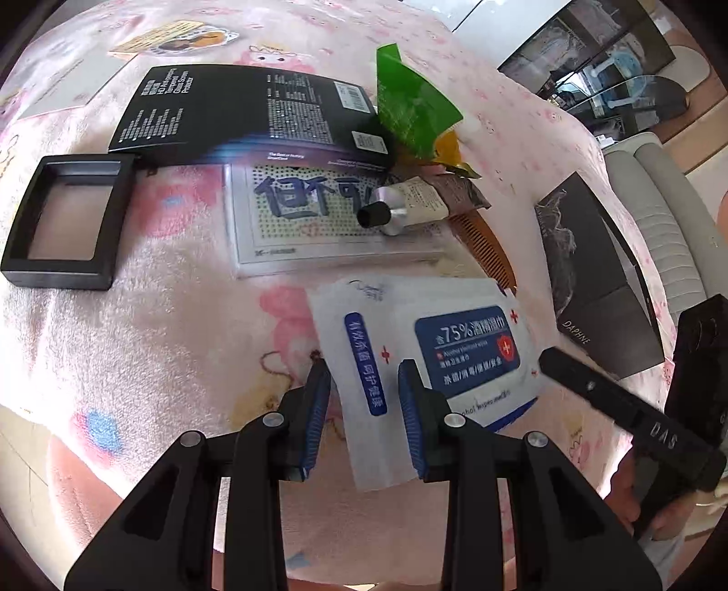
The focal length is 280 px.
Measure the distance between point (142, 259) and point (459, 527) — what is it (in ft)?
0.48

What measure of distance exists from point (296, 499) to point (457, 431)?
0.08m

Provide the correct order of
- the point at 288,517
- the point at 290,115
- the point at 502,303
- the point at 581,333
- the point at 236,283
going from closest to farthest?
the point at 288,517, the point at 236,283, the point at 290,115, the point at 502,303, the point at 581,333

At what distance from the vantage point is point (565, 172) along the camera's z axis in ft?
1.97

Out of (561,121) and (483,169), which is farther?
(561,121)

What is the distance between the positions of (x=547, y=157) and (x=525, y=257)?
1.851ft

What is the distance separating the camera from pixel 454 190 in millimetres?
201

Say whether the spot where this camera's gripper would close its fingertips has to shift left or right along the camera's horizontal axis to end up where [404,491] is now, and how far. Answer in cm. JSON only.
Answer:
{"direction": "right", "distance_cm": 2.2}

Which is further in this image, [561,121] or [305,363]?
[561,121]

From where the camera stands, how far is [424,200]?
0.582 ft

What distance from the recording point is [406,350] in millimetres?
130

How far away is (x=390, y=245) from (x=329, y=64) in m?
0.24

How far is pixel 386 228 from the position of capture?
0.548 ft

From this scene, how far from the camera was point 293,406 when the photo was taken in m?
0.09

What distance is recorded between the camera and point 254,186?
14.1 centimetres

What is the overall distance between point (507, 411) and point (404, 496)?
0.08 metres

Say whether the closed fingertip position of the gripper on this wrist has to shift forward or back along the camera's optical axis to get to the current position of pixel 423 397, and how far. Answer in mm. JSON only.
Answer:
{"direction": "back", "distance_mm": 39}

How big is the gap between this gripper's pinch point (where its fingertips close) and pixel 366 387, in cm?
1.4

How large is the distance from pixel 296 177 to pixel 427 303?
0.11 metres

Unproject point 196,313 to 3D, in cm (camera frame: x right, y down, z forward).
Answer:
(-7.1, 0.7, 10.5)

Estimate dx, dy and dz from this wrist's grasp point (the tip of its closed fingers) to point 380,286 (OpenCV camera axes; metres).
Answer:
(0.010, -0.040, 0.011)

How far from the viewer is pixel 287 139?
137mm

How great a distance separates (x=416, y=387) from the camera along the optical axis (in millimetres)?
97

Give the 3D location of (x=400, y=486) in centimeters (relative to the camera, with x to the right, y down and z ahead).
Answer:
(1.9, 9.7, 11.7)

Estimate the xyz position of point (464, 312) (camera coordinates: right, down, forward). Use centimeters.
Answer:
(6.0, 0.9, 15.5)

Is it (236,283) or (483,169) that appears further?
(483,169)

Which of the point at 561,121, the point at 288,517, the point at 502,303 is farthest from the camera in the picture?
the point at 561,121
